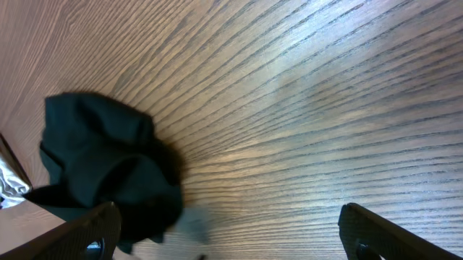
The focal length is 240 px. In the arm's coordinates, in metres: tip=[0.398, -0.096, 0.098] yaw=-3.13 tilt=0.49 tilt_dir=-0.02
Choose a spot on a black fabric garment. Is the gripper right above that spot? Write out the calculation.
Black fabric garment: at (108, 162)
Spot straight below the gripper: (295, 125)
Error right in the image: about -0.187 m
Error up in the image: about -0.068 m
Image right, in the arm's axes = (cos(yaw), sin(yaw)) = (cos(-3.13), sin(-3.13)) = (-1.000, -0.012)
Image up, in the arm's axes = (-sin(yaw), cos(yaw)) = (0.012, -1.000)
Move = error right * image right + error up * image up = -0.187 * (-1.000, -0.012) + (-0.068) * (0.012, -1.000) = (0.186, 0.070) m
Target = tip + move = (0.398, -0.096) + (0.186, 0.070) = (0.584, -0.026) m
Distance to move = sqrt(0.186^2 + 0.070^2) = 0.199 m
Lined up (within 0.02 m)? 0.199 >= 0.02, so no
